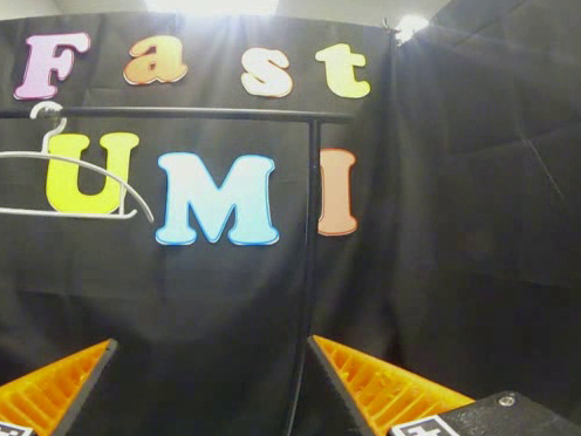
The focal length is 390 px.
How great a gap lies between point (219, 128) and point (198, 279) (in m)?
0.527

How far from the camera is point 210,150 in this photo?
1107 millimetres

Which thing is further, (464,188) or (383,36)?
(383,36)

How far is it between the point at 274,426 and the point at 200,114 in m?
1.128

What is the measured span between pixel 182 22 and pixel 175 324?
1201 mm

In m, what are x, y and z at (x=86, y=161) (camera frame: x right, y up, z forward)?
(-0.633, 0.192, 1.037)

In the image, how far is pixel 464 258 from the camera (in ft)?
2.884

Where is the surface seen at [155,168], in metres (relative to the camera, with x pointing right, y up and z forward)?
(-0.405, 0.167, 1.070)

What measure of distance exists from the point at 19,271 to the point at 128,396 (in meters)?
0.553

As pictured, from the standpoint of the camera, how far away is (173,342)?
100.8 centimetres

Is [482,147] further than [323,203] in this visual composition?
No

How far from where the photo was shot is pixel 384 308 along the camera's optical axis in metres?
1.151

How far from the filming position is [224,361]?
40.97 inches

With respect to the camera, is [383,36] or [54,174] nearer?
[54,174]

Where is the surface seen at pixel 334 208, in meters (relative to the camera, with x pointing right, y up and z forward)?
(0.134, 0.032, 1.130)

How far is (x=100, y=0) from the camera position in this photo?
2.317 m

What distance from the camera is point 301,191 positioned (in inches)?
44.64

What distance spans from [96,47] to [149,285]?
990mm

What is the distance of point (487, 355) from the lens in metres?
0.730

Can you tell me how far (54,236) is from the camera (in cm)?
96.4

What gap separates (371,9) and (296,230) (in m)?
2.689
